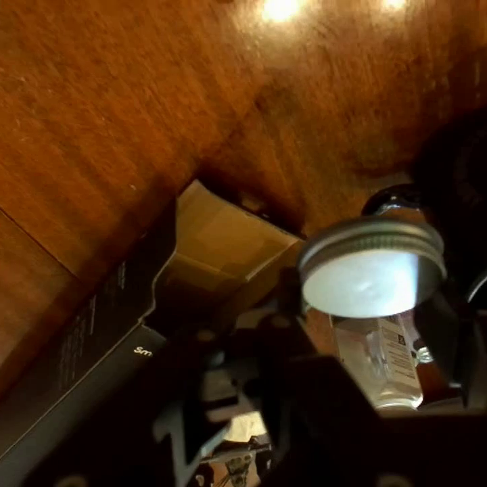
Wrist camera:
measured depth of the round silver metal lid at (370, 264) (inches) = 5.4
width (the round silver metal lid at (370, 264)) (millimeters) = 40
